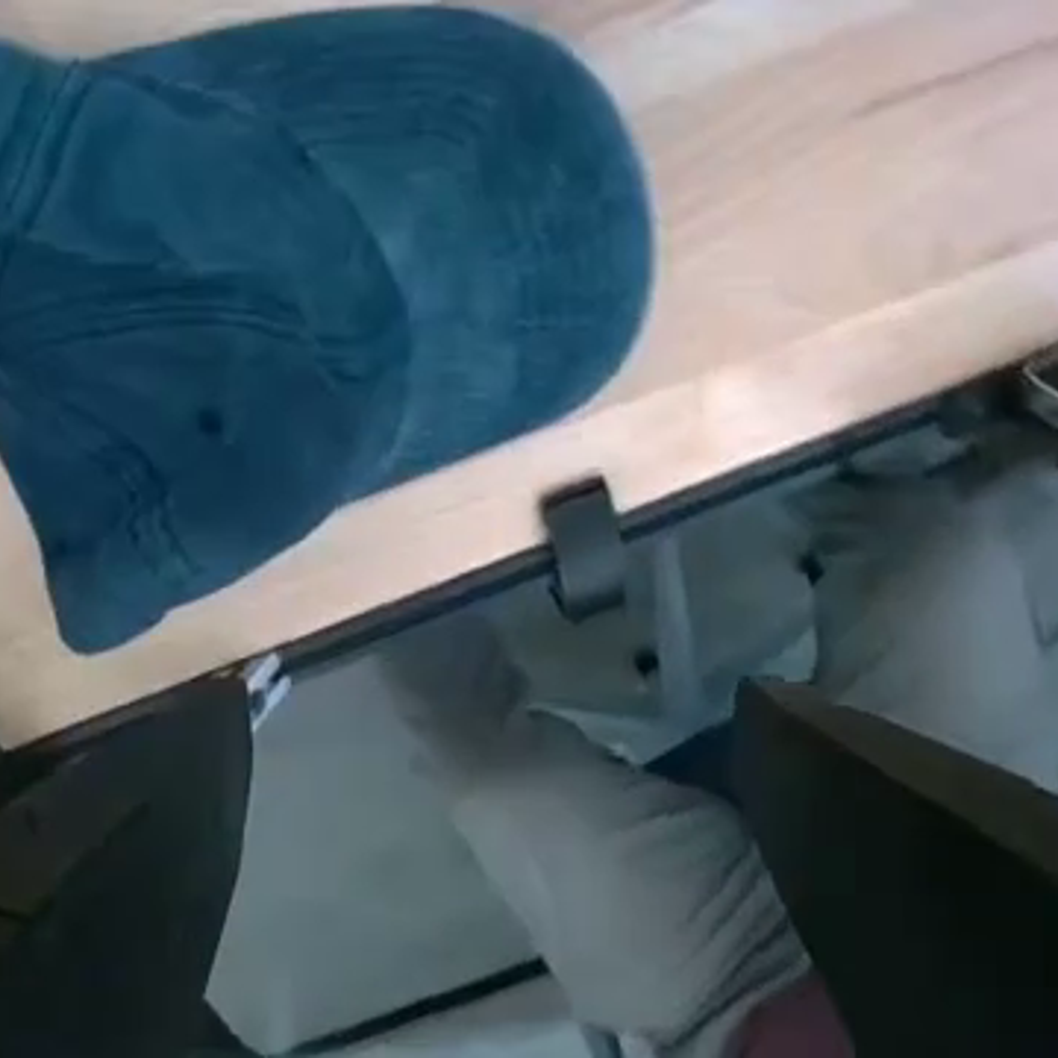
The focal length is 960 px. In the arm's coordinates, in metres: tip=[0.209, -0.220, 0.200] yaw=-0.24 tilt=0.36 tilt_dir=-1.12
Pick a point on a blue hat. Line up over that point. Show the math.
Blue hat: at (277, 233)
Where the gripper would land: (288, 260)
Error right in the image ≈ -0.001 m
Error up in the image ≈ 0.006 m
Image right, in the arm's axes = (cos(yaw), sin(yaw)) = (cos(-0.24), sin(-0.24)) = (0.971, -0.238)
Image up, in the arm's axes = (-sin(yaw), cos(yaw)) = (0.238, 0.971)
Move = error right · image right + error up · image up = -0.001 · (0.971, -0.238) + 0.006 · (0.238, 0.971) = (0.000, 0.006) m
Goal = tip + move = (0.209, -0.220) + (0.000, 0.006) = (0.209, -0.214) m
Distance to move = √(0.000² + 0.006²) = 0.006 m
Lined up to begin with (within 0.02 m)? 0.006 < 0.02, so yes
